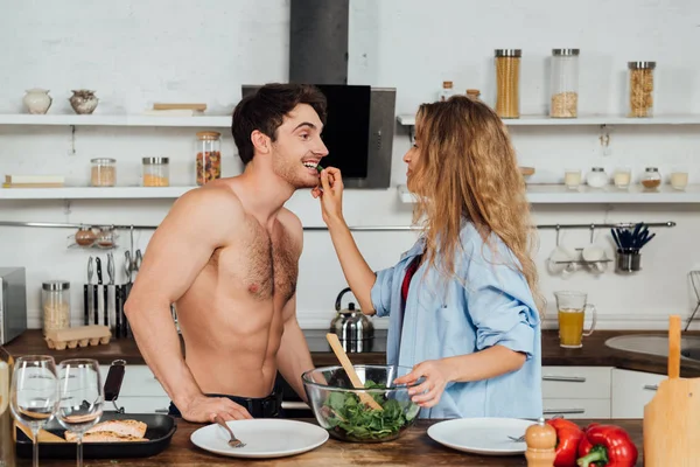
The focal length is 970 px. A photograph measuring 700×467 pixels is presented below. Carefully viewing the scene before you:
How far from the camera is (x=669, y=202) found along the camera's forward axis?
4.59m

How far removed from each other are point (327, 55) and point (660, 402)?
278 centimetres

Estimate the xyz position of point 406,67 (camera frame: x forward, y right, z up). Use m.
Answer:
(4.53, 0.26, 0.78)

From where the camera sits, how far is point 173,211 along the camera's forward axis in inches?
107

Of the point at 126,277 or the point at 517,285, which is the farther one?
the point at 126,277

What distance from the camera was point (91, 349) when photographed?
401 cm

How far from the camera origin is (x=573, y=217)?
15.3ft

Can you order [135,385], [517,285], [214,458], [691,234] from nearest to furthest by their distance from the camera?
[214,458], [517,285], [135,385], [691,234]

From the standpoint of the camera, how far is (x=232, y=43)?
447 cm

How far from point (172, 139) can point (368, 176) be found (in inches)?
36.3

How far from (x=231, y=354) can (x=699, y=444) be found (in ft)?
4.90

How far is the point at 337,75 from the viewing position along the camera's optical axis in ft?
13.9

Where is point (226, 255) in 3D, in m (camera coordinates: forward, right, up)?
(2.82, -0.36, -0.06)

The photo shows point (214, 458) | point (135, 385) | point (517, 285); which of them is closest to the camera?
point (214, 458)

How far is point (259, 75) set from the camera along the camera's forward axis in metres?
4.49

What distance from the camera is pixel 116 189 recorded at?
4.21 m

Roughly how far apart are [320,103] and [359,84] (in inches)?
58.5

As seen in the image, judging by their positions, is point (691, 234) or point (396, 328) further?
point (691, 234)

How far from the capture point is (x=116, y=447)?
2010mm

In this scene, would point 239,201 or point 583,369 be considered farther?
point 583,369

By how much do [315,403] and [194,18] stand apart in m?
2.75

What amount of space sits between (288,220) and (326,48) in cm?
133

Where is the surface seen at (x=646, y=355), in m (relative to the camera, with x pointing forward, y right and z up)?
(3.98, 1.22, -0.50)
